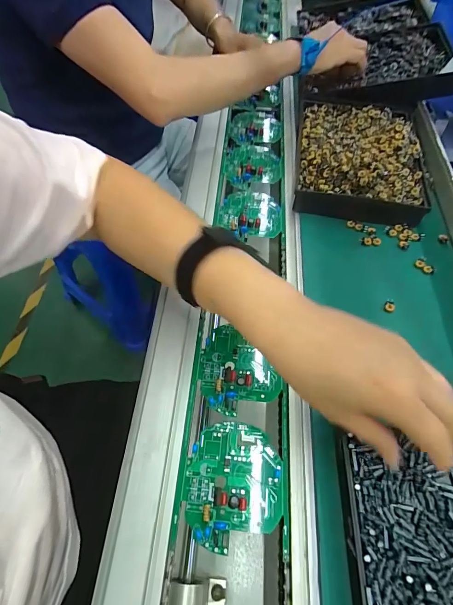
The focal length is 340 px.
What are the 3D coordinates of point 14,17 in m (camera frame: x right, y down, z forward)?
(-0.292, -0.392, 0.474)

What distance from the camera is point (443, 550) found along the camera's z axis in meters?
0.243

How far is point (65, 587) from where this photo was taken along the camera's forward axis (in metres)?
0.367

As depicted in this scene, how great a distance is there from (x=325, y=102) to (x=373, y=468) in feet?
1.716

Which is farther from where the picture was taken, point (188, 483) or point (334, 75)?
point (334, 75)

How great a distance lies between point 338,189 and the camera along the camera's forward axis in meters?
0.438

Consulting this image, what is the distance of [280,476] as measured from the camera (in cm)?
29.9

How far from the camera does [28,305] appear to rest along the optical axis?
3.980 ft

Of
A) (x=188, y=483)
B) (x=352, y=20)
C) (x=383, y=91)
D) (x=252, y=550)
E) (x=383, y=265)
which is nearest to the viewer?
(x=188, y=483)

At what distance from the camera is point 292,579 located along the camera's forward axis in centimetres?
26.1

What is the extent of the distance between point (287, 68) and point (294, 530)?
566 millimetres

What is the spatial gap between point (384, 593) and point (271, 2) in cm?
113.7

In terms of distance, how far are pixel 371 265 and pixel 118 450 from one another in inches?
16.80

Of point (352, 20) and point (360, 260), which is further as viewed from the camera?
point (352, 20)

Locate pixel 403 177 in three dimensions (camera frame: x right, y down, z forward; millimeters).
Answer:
(229, -161, 444)

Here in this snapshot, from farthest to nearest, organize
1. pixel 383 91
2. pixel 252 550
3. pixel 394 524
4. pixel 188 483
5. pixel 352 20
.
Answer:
pixel 352 20 → pixel 383 91 → pixel 252 550 → pixel 188 483 → pixel 394 524

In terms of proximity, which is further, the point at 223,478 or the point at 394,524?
the point at 223,478

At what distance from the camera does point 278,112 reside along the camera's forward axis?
23.46 inches

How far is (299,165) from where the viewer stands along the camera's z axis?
1.504 feet

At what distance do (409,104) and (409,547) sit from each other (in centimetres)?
58.2

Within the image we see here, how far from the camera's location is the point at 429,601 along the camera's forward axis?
22.6cm

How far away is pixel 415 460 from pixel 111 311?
34.57 inches

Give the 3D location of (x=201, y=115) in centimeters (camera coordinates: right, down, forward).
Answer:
(-3.5, -26.7, 49.1)
